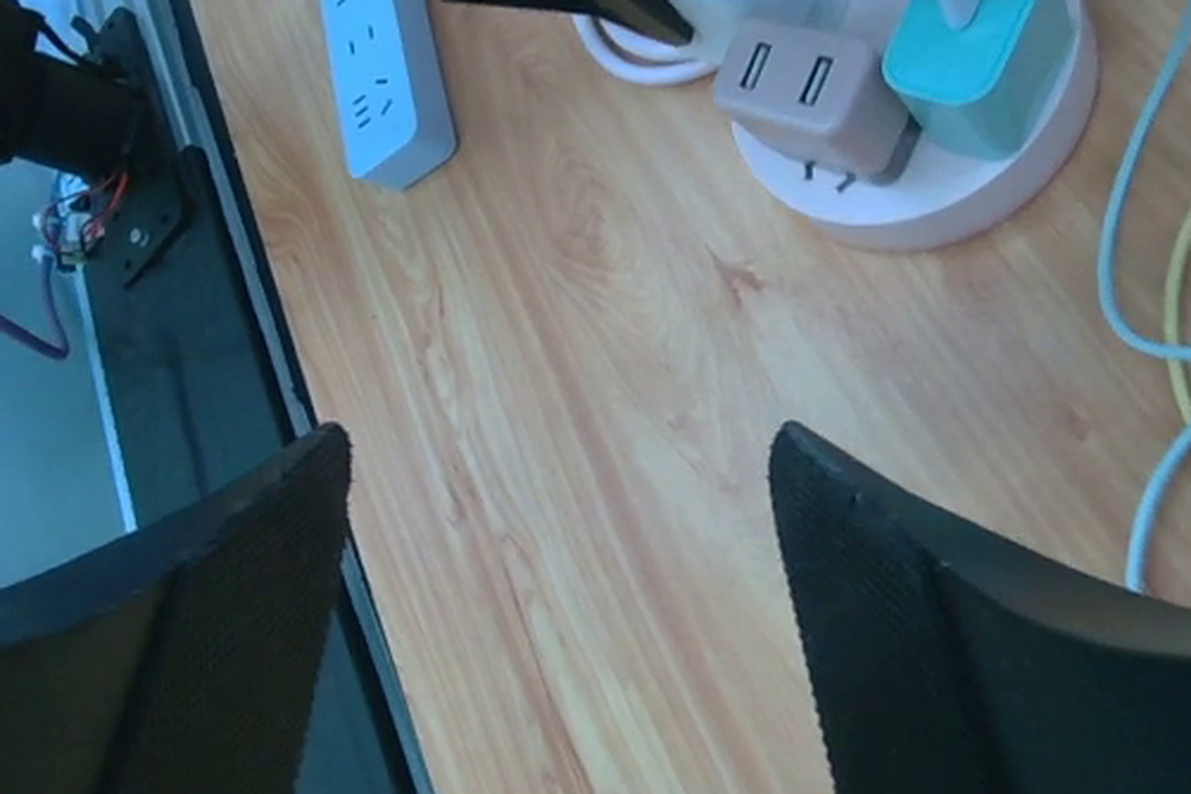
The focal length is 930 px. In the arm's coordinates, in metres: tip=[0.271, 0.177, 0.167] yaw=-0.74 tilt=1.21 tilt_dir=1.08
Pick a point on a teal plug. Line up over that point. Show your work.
Teal plug: at (973, 82)
Going straight down, the gripper lands at: (853, 509)
Offset right in the picture ~ 0.058 m
Offset up in the picture ~ 0.085 m
Picture right, in the arm's axes = (cos(yaw), sin(yaw)) = (cos(-0.74), sin(-0.74)) = (0.738, -0.674)
Picture up, in the arm's axes = (-sin(yaw), cos(yaw)) = (0.674, 0.738)
Move = offset right * picture right + offset up * picture up = 0.058 * (0.738, -0.674) + 0.085 * (0.674, 0.738) = (0.100, 0.024) m
Goal = tip + move = (0.271, 0.177) + (0.100, 0.024) = (0.371, 0.201) m
Distance to move = sqrt(0.100**2 + 0.024**2) = 0.103 m
Lined up before moving (within 0.02 m)? 0.103 >= 0.02, so no
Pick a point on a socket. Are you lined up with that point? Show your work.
Socket: at (381, 46)
Going straight down, the gripper lands at: (853, 509)
Offset right in the picture ~ -0.181 m
Offset up in the picture ~ 0.206 m
Picture right, in the arm's axes = (cos(yaw), sin(yaw)) = (cos(-0.74), sin(-0.74)) = (0.738, -0.674)
Picture up, in the arm's axes = (-sin(yaw), cos(yaw)) = (0.674, 0.738)
Move = offset right * picture right + offset up * picture up = -0.181 * (0.738, -0.674) + 0.206 * (0.674, 0.738) = (0.005, 0.274) m
Goal = tip + move = (0.271, 0.177) + (0.005, 0.274) = (0.276, 0.451) m
Distance to move = sqrt(0.005**2 + 0.274**2) = 0.274 m
Lined up (within 0.02 m)? 0.274 >= 0.02, so no
